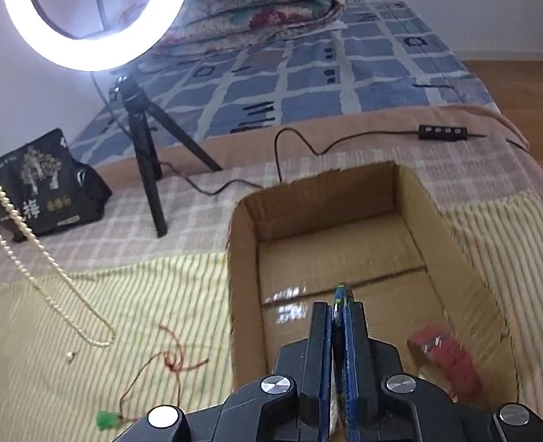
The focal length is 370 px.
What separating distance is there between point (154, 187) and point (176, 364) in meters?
0.230

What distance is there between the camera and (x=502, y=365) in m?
0.185

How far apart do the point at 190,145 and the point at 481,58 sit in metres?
1.534

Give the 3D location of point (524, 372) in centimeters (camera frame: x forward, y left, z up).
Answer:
(21.0, -18.7, -11.8)

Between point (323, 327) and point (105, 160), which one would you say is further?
point (105, 160)

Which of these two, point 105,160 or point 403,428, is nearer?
point 403,428

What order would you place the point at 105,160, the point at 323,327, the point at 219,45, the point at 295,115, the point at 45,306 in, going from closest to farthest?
the point at 323,327
the point at 45,306
the point at 295,115
the point at 105,160
the point at 219,45

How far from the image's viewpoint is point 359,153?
465 mm

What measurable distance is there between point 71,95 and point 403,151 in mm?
927

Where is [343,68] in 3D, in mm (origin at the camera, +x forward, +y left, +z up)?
(754, -151, 342)

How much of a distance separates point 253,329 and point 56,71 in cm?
94.2

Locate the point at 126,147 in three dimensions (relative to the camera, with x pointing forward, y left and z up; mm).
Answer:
(705, 306, 149)

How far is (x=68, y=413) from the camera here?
11.47 inches

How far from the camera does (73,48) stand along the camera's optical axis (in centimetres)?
34.9

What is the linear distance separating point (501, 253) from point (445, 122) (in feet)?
0.865

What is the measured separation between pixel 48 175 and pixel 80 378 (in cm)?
31.6

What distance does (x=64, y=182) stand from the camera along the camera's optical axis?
48.6 centimetres

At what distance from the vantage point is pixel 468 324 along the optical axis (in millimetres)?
235

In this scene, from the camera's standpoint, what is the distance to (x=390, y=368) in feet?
0.277

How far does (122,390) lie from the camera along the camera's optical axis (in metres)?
0.300

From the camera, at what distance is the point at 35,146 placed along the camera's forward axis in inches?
18.08

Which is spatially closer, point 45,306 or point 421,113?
point 45,306

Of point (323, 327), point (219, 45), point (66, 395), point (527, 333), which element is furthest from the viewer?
point (219, 45)
